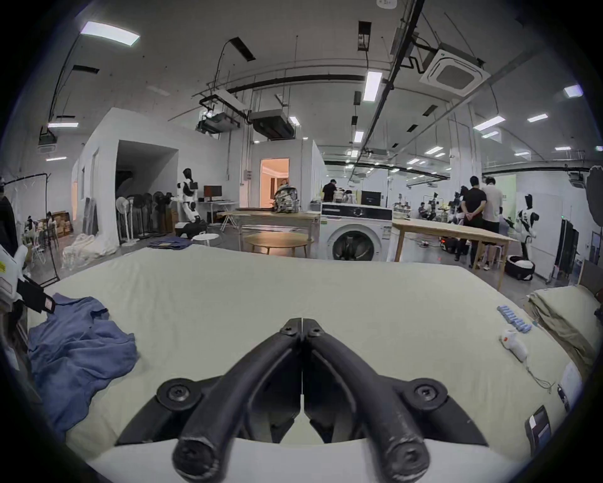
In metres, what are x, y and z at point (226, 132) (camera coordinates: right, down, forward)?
(-2.728, -3.999, 5.397)

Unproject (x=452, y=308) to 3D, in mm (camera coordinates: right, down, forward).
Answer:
(520, 230, 442)

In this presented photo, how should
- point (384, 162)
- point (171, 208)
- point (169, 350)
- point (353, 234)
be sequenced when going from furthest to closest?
point (384, 162) → point (171, 208) → point (353, 234) → point (169, 350)

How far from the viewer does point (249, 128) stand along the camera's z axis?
5.70 metres

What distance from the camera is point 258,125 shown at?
4.82 metres

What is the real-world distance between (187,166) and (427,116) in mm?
9687

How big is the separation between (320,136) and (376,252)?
9025mm

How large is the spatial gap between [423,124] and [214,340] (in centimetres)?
1047.8

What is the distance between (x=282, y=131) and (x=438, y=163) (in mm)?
7405

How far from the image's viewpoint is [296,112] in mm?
6967

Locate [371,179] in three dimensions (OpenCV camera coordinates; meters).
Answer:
(3.353, -2.976, 7.783)

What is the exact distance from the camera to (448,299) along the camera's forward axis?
1.639ft

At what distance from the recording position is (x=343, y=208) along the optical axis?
4.453 feet

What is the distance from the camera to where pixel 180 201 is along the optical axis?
3.21 metres

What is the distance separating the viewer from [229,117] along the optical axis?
14.867 feet

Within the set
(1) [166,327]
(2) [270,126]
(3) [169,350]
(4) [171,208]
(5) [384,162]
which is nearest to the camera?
(3) [169,350]

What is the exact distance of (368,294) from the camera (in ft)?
1.91

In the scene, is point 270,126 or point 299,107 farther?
point 299,107

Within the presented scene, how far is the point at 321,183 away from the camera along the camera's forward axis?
8162mm

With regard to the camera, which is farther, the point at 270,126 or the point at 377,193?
the point at 377,193

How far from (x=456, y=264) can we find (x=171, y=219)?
6.67 meters

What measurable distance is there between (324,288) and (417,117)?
9.47 meters
